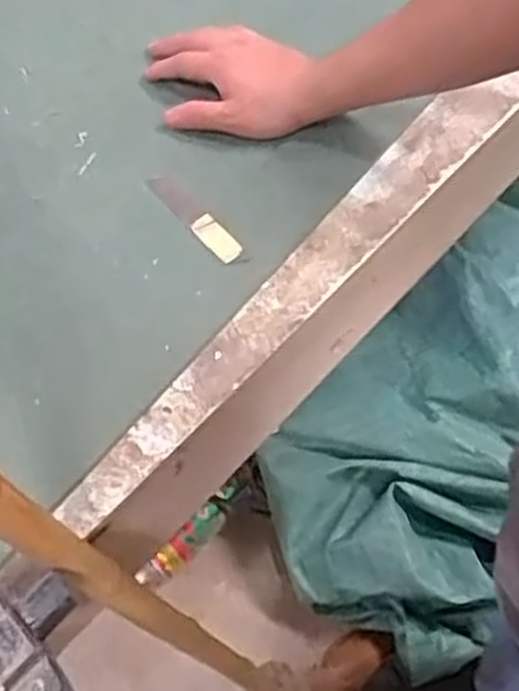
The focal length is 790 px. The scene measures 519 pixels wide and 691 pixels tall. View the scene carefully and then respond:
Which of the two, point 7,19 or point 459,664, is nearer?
point 7,19

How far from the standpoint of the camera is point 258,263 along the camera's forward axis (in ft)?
1.867

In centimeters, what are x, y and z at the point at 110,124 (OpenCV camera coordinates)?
(-12.1, -17.9, 61.8)

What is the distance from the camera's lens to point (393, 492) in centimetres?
112.4

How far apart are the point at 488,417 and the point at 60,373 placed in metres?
0.727

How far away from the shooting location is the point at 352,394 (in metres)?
1.187

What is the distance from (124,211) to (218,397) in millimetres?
162

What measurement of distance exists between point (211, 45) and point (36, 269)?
22.8 cm

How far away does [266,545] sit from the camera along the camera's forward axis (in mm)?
1217

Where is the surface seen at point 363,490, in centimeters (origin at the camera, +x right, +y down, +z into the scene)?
(13.7, 18.8, 113.0)

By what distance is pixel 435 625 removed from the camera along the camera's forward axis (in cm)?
118.2

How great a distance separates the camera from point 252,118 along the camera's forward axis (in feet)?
1.931

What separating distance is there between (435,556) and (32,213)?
75.9 cm

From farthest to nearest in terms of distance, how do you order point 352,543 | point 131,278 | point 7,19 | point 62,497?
point 352,543 → point 7,19 → point 131,278 → point 62,497

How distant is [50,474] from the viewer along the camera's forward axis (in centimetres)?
50.0

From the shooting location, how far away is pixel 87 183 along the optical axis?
0.595 metres

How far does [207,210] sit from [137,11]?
0.751 feet

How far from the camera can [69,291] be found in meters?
0.551

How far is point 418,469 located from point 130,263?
2.164 ft

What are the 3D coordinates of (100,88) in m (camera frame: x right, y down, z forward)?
(-0.133, -0.216, 0.633)

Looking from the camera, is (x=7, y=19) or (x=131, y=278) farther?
(x=7, y=19)

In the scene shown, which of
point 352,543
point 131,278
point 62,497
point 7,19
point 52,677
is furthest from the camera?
point 352,543
